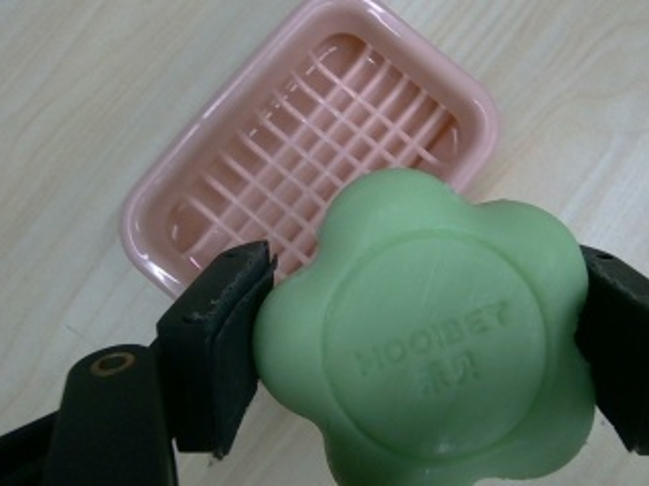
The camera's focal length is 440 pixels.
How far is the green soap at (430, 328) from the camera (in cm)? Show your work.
Actual size ≈ 5.8 cm
Edges: (256, 328), (574, 328)
Apparent size = 574 - 256 = 318 px
Depth = focal length × actual size / apparent size = 440 × 5.8 / 318 = 8.0 cm
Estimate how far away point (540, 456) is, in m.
0.079
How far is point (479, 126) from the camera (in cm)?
15.4
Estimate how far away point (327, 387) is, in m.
0.076
